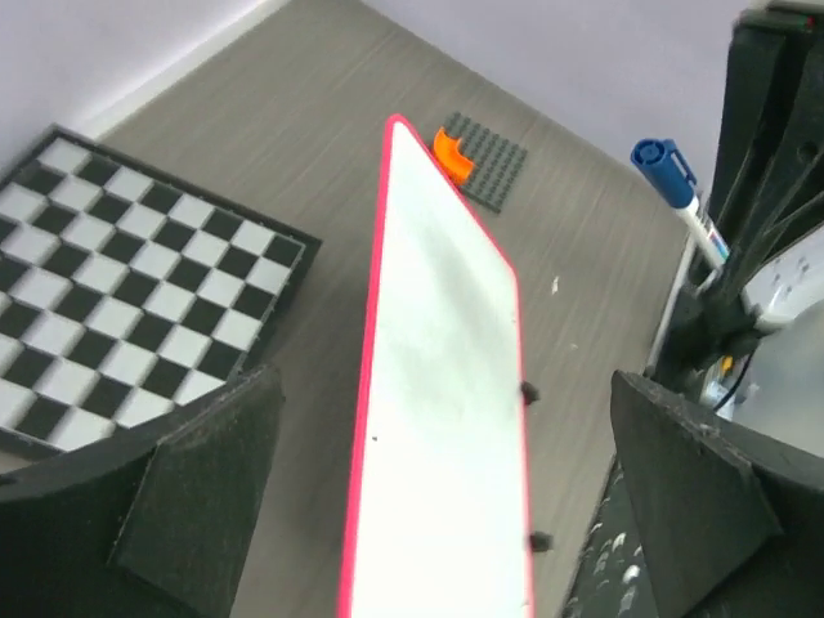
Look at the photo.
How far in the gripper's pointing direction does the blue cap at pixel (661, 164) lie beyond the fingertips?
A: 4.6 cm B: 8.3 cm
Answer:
B
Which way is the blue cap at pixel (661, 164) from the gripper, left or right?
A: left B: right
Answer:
B
